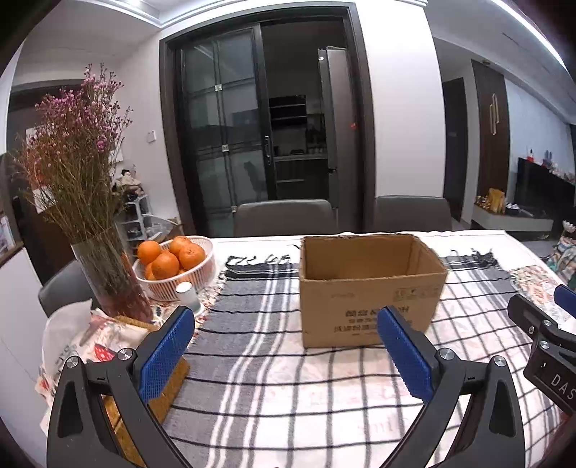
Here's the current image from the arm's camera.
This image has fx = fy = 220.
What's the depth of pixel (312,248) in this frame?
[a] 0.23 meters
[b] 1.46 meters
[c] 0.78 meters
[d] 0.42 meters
d
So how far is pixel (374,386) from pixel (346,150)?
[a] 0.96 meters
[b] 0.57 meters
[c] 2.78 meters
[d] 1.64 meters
d
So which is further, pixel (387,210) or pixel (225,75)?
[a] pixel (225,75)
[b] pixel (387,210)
a
